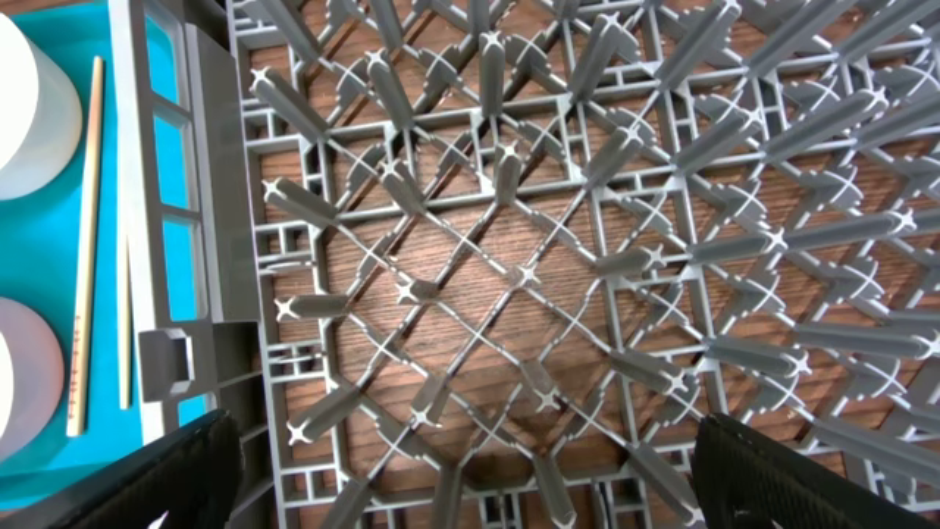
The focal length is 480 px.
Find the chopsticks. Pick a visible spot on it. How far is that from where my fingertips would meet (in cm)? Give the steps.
Where the fingertips would meet: pixel (464, 437), depth: about 9.5 cm
Chopsticks: pixel (87, 250), depth: about 29.6 cm
Ahead = object depth - fingertip depth = 29.6 - 9.5 = 20.1 cm
Right of the fingertips: about -23.7 cm
Down from the fingertips: about -4.2 cm
Total distance = sqrt(ahead^2 + right^2 + down^2) = sqrt(20.1^2 + (-23.7)^2 + (-4.2)^2) = 31.4 cm
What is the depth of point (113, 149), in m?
0.307
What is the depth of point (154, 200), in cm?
20.6
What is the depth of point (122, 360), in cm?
29.1
